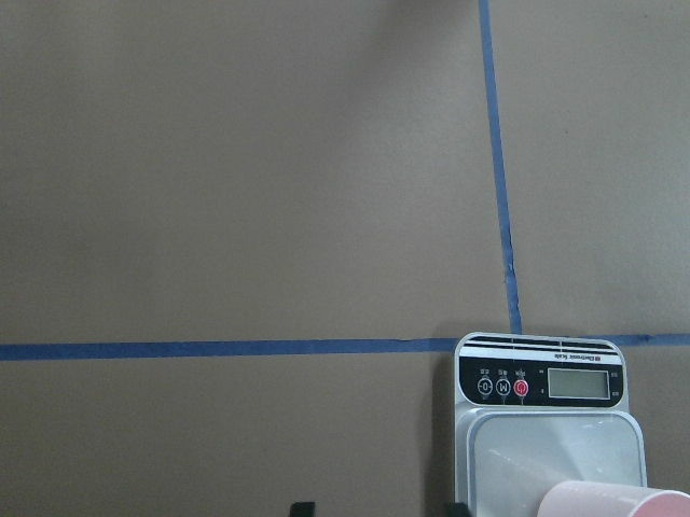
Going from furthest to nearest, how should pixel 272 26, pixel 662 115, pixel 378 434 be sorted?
pixel 662 115
pixel 272 26
pixel 378 434

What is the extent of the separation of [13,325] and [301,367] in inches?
7.27

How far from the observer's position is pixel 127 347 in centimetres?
32.7

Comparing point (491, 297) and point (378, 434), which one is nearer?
point (378, 434)

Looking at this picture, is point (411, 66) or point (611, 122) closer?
point (411, 66)

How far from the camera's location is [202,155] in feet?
1.195

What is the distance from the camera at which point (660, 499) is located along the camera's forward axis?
0.275 m

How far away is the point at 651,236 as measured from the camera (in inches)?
17.89

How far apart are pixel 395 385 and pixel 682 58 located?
45.1cm

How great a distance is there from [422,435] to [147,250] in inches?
9.24

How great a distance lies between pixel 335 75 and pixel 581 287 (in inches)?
10.63

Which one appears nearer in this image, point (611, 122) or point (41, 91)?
point (41, 91)

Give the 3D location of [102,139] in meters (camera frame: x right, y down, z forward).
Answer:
(-0.169, -0.085, 0.348)

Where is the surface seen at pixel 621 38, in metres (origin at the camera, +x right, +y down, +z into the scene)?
(0.272, -0.220, 0.492)

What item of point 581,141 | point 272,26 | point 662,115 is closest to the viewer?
point 272,26

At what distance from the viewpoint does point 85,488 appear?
1.004 ft

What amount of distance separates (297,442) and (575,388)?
0.700ft

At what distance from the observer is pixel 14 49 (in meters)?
0.345

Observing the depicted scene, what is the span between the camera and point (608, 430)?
365 mm

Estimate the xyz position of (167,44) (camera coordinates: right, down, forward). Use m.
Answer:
(-0.133, -0.162, 0.373)

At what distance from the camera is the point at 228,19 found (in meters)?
0.389

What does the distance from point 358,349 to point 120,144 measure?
222mm

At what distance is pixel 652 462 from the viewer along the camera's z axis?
410mm
